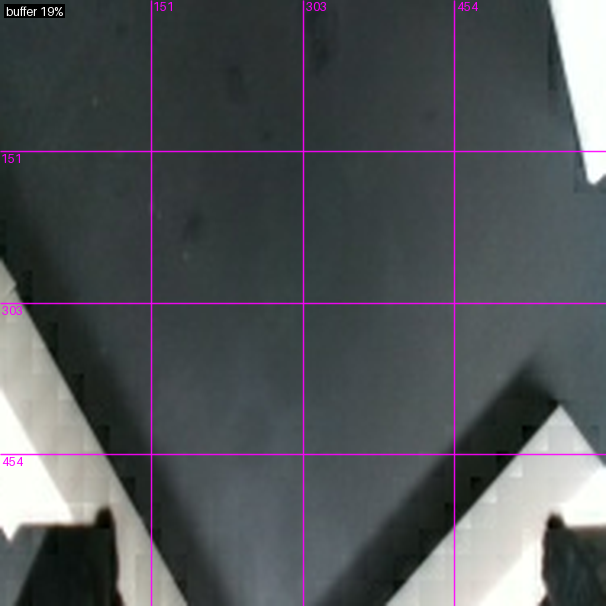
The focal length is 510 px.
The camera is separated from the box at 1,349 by 17.4 centimetres.
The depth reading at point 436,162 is 19.0 centimetres.
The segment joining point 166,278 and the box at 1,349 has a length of 5.6 centimetres.
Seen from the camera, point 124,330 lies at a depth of 19.4 centimetres.
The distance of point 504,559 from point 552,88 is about 9.9 centimetres.
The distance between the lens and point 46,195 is 18.3 centimetres.
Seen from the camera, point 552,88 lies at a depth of 18.8 centimetres.
